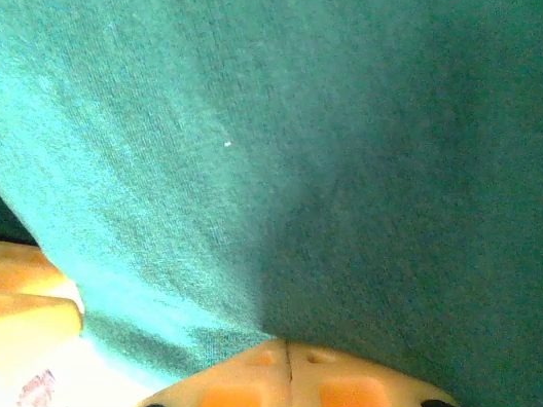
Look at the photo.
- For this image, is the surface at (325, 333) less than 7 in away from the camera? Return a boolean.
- True
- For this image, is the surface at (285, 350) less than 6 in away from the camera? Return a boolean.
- True
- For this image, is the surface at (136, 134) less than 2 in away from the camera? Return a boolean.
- False
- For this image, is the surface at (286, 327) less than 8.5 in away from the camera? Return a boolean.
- True
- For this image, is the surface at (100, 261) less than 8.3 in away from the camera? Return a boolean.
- True
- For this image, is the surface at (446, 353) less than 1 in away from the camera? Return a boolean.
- False
